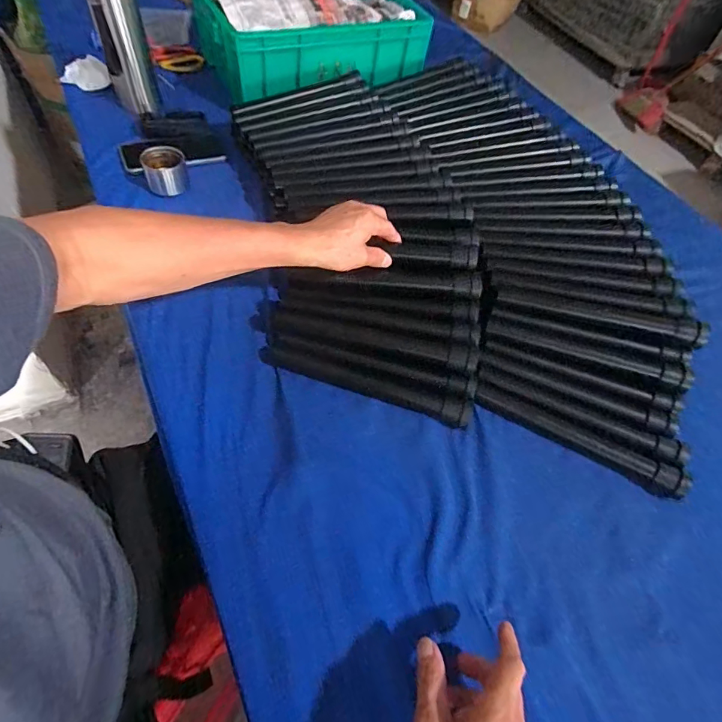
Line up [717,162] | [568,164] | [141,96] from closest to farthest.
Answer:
[568,164] → [141,96] → [717,162]

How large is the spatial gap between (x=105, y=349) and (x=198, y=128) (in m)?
0.783

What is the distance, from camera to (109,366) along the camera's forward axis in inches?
49.86

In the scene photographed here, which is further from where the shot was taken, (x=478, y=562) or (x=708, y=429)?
(x=708, y=429)

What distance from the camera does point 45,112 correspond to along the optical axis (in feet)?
4.408

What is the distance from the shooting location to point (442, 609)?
1.338 ft

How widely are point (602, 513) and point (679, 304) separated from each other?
0.276 metres

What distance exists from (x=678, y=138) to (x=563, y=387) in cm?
237.3

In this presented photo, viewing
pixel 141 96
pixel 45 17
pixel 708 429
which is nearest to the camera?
pixel 708 429

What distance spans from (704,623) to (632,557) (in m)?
0.075

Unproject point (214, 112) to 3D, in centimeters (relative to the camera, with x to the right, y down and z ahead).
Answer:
(-27.6, -46.9, 83.3)

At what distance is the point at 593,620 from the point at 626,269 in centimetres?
42.9

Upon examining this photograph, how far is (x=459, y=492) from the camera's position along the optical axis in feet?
1.559

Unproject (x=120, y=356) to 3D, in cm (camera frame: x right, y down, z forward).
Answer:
(-70.1, -1.3, 128.8)

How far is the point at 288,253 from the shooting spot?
47.8 cm

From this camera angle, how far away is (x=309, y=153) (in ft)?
2.265

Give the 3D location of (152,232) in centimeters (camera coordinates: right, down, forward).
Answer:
(-18.8, -11.5, 39.7)

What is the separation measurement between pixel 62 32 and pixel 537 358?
1.497 metres

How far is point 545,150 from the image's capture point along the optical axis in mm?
735

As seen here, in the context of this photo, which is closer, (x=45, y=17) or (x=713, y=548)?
(x=713, y=548)

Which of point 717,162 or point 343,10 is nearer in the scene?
point 343,10

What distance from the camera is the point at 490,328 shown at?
22.46 inches

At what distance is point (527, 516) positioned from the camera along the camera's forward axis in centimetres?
46.8
